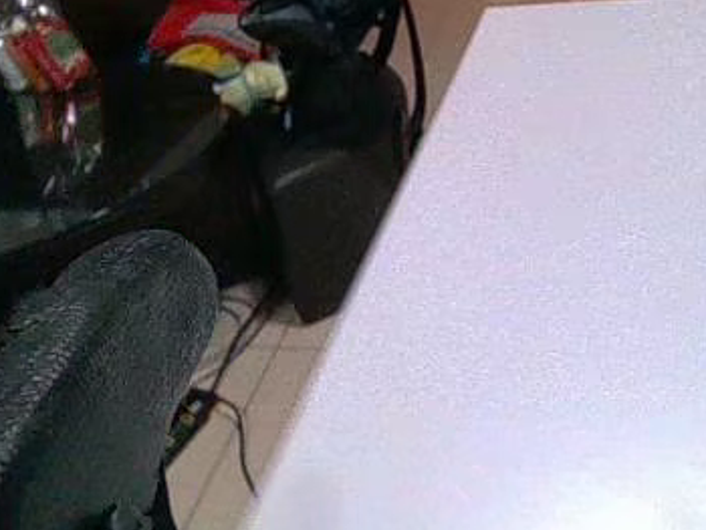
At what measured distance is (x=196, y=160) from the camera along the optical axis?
1.11 m

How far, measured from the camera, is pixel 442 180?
17.05 inches

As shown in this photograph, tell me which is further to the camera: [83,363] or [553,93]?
[553,93]

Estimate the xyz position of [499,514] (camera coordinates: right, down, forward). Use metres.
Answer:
(0.043, 0.074, 0.246)

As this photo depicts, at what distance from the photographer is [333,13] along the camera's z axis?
48.88 inches

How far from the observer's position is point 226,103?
1.26 meters

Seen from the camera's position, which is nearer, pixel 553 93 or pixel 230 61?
pixel 553 93

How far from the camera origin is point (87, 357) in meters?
0.07

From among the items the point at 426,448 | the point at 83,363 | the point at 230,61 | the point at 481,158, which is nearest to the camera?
the point at 83,363

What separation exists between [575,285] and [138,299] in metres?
0.28

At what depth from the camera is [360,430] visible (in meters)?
0.29

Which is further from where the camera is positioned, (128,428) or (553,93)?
(553,93)

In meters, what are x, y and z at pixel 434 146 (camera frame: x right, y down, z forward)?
(0.047, -0.068, 0.471)

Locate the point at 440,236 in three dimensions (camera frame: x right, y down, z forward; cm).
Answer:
(4.1, -1.3, 38.5)

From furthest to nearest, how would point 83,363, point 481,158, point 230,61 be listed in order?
point 230,61
point 481,158
point 83,363

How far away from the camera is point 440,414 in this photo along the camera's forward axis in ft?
0.94

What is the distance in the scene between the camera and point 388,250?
381 millimetres

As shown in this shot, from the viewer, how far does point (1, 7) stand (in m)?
1.35

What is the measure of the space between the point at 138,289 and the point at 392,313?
25.9 cm

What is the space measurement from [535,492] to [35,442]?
210 millimetres

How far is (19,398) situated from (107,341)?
0.01m

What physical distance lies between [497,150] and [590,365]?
0.19 meters

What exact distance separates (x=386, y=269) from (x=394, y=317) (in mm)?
36
